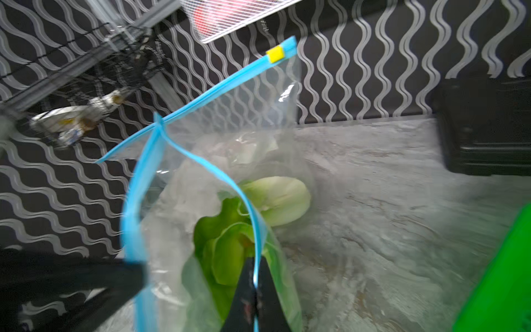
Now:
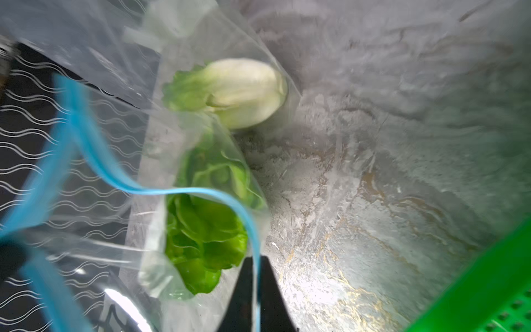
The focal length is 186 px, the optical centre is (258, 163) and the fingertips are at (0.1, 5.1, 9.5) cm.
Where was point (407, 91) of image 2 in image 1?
[385, 240]
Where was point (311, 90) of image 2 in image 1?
[321, 215]
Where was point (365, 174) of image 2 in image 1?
[358, 292]
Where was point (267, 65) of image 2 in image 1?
[302, 182]
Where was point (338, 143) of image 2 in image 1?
[339, 261]
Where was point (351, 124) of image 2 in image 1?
[349, 250]
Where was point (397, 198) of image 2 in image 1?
[382, 319]
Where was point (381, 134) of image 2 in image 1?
[369, 264]
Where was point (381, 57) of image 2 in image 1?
[368, 212]
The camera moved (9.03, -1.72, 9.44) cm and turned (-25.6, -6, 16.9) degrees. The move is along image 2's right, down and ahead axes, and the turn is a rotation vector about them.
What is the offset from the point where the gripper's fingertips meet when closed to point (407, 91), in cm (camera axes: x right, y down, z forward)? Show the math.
In image 1: (385, 240)
Lens distortion: small, but non-square pixels can throw off triangulation
Estimated depth ≈ 19.5 cm
Right of the camera ≈ 15.8 cm
Down from the camera ≈ -7.0 cm
From the fingertips = (right, down, depth) - fingertips = (15.8, -7.0, 19.5) - (0.1, 5.1, 9.5) = (15.7, -12.1, 10.0) cm
Between the fingers? no
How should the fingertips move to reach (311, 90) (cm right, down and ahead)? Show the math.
In image 1: (321, 215)
Lens distortion: small
Without the rotation = (321, 215) rotated by (25.6, 6, -16.9) degrees = (344, 107)
Parallax in x = 344 - 311 = 33 px
Pixels from centre = 344 - 258 = 86 px
Depth = (focal length × move right - pixels from centre × move ahead) / parallax = (186 × 9.03 - 86 × 9.44) / 33 = (1679.58 - 811.84) / 33 = 867.74 / 33 = 26.3 cm
Right of the camera ≈ 7.6 cm
Down from the camera ≈ -9.5 cm
From the fingertips = (right, down, depth) - fingertips = (7.6, -9.5, 26.3) - (0.1, 5.1, 9.5) = (7.5, -14.6, 16.8) cm
Between the fingers? no
